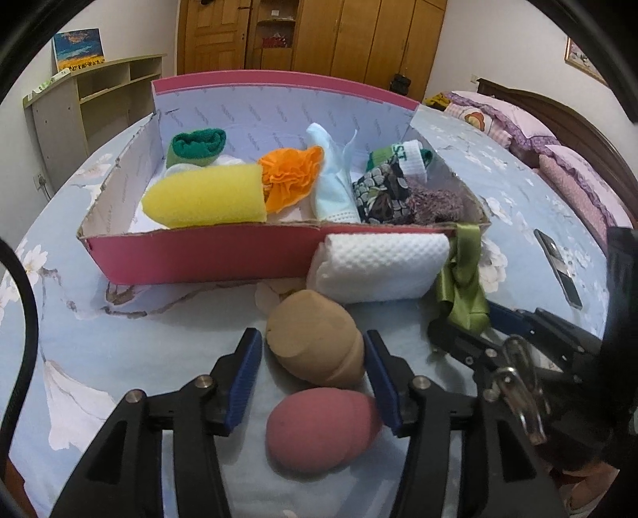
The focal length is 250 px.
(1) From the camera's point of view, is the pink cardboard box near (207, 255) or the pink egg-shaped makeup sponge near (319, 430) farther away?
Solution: The pink cardboard box, by depth.
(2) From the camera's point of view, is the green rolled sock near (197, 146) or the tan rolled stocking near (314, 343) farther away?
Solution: The green rolled sock, by depth.
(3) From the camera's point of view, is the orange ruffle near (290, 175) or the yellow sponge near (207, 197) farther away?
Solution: The orange ruffle, by depth.
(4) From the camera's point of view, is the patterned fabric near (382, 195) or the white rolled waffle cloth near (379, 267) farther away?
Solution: The patterned fabric, by depth.
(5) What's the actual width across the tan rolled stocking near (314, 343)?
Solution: It's about 5.0 cm across.
